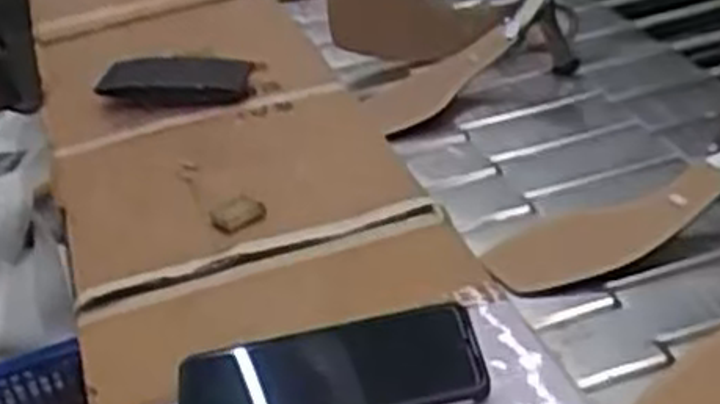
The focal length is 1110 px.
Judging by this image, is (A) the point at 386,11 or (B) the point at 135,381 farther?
(A) the point at 386,11

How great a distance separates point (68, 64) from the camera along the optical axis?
3.370ft

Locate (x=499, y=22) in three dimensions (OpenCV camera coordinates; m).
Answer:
(0.126, -0.162, 1.005)

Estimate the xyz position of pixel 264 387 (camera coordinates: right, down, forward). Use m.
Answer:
(-0.052, 0.100, 0.596)

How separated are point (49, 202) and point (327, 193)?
31.9 centimetres

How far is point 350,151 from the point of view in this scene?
0.852 metres

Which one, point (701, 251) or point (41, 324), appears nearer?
point (701, 251)

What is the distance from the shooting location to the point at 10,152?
3.558ft

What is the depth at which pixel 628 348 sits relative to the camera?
2.210 feet

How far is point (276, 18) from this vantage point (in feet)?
3.591

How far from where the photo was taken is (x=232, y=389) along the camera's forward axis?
58.9 cm

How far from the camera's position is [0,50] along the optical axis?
98.38 inches

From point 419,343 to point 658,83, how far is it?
0.466 meters

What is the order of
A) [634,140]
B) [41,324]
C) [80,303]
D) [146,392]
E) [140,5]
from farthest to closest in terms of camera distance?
[140,5] > [41,324] > [634,140] > [80,303] > [146,392]

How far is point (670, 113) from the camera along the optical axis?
3.016 feet

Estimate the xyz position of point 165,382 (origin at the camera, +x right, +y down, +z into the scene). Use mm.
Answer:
(-110, 103, 627)

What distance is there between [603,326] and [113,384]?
303 millimetres

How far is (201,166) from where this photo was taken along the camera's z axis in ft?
2.898

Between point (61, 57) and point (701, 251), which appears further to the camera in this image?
point (61, 57)

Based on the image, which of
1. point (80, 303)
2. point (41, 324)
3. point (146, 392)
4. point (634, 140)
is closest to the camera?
point (146, 392)

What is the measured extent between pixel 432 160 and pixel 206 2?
0.353m

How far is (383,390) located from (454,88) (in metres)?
0.476
